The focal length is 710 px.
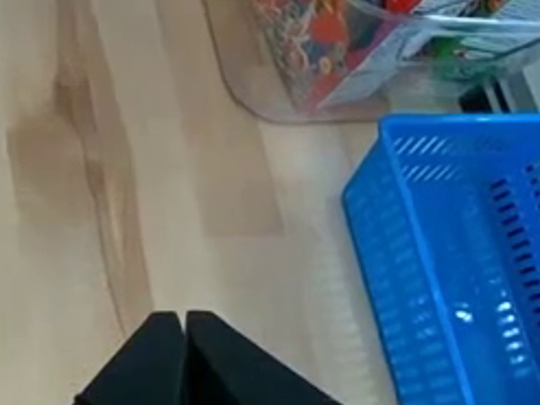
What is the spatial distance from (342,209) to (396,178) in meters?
0.057

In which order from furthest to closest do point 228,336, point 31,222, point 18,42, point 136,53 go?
point 136,53
point 18,42
point 31,222
point 228,336

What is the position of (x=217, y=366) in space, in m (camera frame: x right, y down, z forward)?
(-0.006, 0.019, 0.085)

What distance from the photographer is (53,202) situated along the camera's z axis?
0.313 m

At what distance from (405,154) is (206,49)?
0.384 feet

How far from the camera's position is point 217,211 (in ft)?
1.153

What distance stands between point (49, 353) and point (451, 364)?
0.548 ft

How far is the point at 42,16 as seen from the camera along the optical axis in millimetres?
349

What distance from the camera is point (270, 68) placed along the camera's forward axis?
1.319ft

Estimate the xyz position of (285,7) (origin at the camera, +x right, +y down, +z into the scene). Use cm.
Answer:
(0.6, -10.1, 38.2)

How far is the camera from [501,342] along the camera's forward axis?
0.396 metres

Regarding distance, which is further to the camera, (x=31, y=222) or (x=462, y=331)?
(x=462, y=331)

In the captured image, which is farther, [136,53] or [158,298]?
[136,53]

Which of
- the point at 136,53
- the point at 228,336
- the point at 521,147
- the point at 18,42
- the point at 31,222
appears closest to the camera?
the point at 228,336

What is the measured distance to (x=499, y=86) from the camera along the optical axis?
0.450 m

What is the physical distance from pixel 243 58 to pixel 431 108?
0.118 m

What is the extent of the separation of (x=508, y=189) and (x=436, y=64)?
0.082 meters

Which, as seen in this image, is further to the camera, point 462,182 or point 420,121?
point 462,182

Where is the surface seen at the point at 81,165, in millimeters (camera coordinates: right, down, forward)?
(-88, -18, 327)

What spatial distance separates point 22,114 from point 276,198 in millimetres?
133

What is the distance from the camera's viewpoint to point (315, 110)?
0.392 metres

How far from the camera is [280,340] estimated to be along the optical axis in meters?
0.339

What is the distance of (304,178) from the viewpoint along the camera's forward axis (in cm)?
38.5
